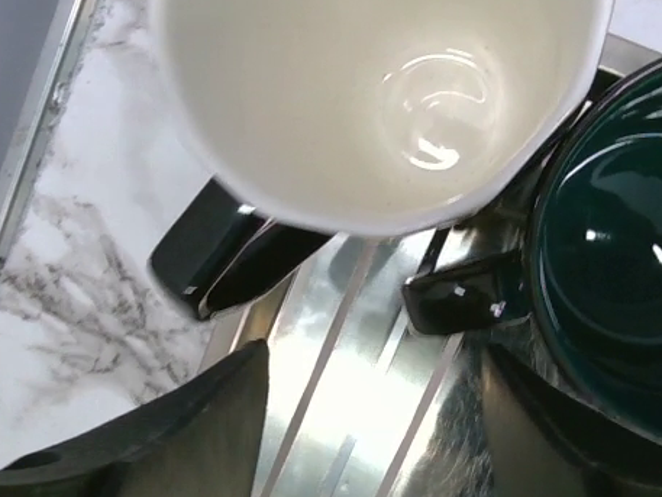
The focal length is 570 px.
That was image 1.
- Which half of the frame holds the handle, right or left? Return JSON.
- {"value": "right"}
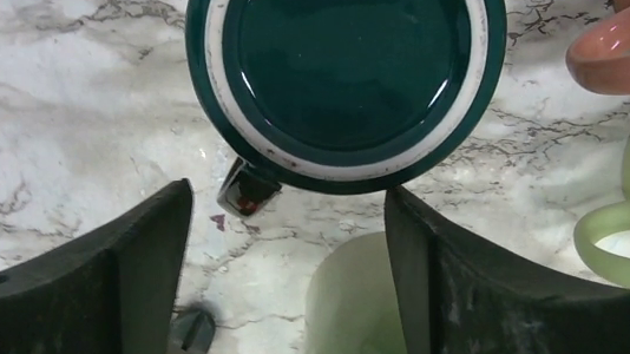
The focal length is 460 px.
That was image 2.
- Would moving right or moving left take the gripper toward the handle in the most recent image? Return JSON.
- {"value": "right"}
